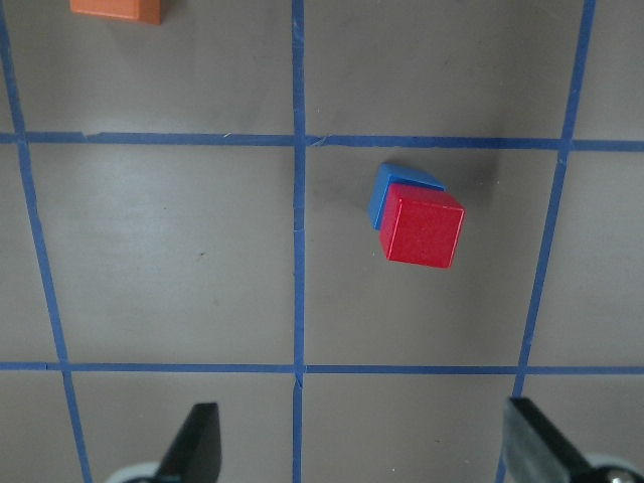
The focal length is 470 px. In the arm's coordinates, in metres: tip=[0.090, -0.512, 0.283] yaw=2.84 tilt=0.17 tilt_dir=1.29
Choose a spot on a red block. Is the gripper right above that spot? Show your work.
Red block: pixel (424, 218)
Going straight down, the gripper lands at: (335, 217)
Offset right in the picture ≈ 0.062 m
Offset up in the picture ≈ 0.019 m
Picture right, in the arm's axes = (cos(yaw), sin(yaw)) = (cos(2.84), sin(2.84)) = (-0.955, 0.297)
Picture up, in the arm's axes = (-sin(yaw), cos(yaw)) = (-0.297, -0.955)
Move = offset right × picture right + offset up × picture up = 0.062 × (-0.955, 0.297) + 0.019 × (-0.297, -0.955) = (-0.065, 0.000) m
Target = tip + move = (0.090, -0.512) + (-0.065, 0.000) = (0.025, -0.512) m
Distance to move = √((-0.065)² + 0.000²) = 0.065 m
Lined up (within 0.02 m)? 0.065 ≥ 0.02, so no
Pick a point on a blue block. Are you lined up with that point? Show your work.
Blue block: pixel (389, 173)
Going straight down, the gripper lands at: (335, 217)
Offset right in the picture ≈ 0.044 m
Offset up in the picture ≈ 0.046 m
Picture right, in the arm's axes = (cos(yaw), sin(yaw)) = (cos(2.84), sin(2.84)) = (-0.955, 0.297)
Picture up, in the arm's axes = (-sin(yaw), cos(yaw)) = (-0.297, -0.955)
Move = offset right × picture right + offset up × picture up = 0.044 × (-0.955, 0.297) + 0.046 × (-0.297, -0.955) = (-0.056, -0.031) m
Target = tip + move = (0.090, -0.512) + (-0.056, -0.031) = (0.034, -0.543) m
Distance to move = √((-0.056)² + (-0.031)²) = 0.064 m
Lined up (within 0.02 m)? 0.064 ≥ 0.02, so no
